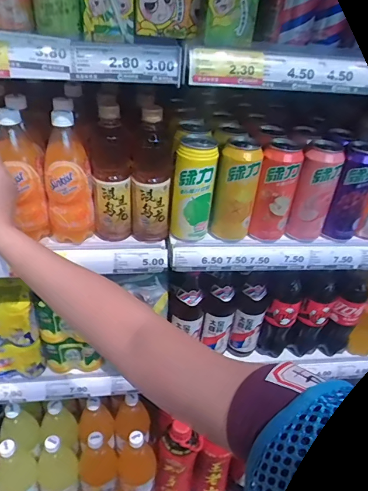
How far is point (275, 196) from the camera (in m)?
0.617
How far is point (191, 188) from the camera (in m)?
0.598
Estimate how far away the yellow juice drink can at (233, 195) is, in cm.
63.2
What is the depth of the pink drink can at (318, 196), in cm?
63.7
